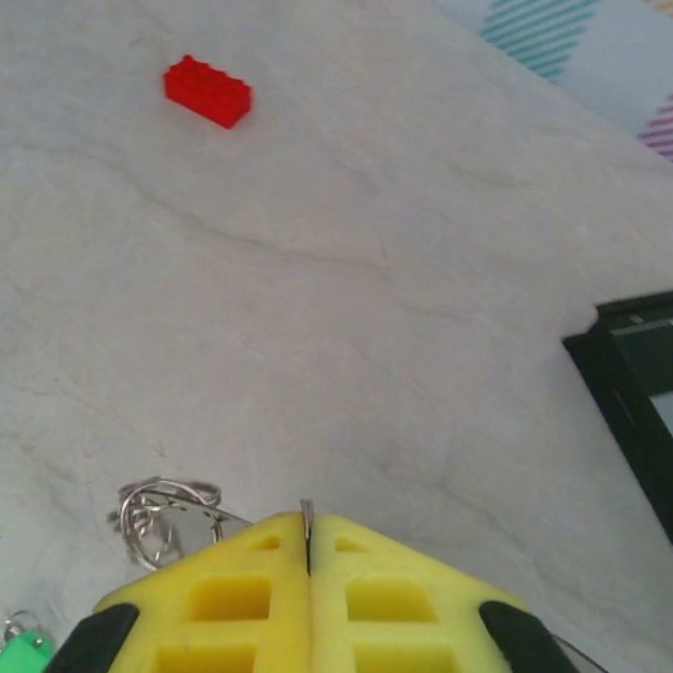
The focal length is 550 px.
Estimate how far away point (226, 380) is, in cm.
32.0
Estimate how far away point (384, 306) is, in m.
0.353
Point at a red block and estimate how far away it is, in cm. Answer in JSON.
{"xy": [219, 97], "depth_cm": 41.0}
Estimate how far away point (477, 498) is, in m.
0.298
